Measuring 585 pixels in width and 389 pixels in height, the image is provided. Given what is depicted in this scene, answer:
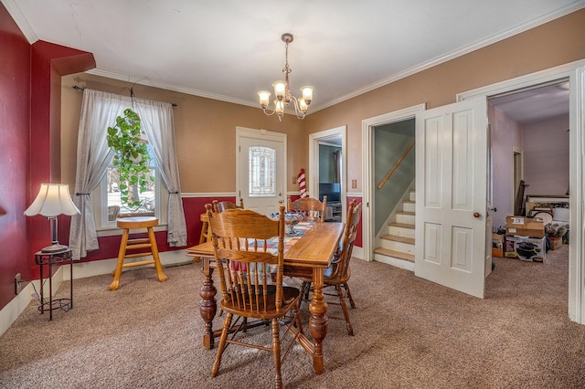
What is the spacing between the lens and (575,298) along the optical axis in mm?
2094

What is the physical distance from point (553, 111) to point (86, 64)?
315 inches

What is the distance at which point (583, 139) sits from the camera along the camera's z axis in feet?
6.70

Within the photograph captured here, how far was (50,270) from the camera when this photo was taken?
2.21 metres

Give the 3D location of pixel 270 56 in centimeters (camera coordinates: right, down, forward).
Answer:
(-26, -162, 293)

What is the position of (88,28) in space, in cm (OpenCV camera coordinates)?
(-201, -163, 246)

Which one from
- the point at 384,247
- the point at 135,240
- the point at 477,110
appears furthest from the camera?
the point at 384,247

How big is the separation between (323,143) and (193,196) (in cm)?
493

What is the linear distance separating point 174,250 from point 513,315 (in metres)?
4.09

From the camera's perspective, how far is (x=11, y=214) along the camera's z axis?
2.14m

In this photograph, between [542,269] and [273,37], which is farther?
[542,269]

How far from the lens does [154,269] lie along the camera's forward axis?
3613mm

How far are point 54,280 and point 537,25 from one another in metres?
5.52

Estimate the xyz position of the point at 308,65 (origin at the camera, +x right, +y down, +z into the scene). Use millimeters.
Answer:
(202, -1635, 3168)

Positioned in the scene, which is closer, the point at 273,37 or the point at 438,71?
the point at 273,37

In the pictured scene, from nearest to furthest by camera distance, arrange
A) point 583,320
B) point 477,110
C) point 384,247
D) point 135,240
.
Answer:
point 583,320
point 477,110
point 135,240
point 384,247

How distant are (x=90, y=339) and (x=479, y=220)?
3662mm

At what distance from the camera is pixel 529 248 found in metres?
3.87

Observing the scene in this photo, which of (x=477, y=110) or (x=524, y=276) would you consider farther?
(x=524, y=276)

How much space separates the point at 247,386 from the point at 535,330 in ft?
7.46

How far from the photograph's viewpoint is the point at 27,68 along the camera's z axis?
2.52 metres

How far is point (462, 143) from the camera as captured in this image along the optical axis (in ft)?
9.06

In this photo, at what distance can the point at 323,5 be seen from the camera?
2111 mm
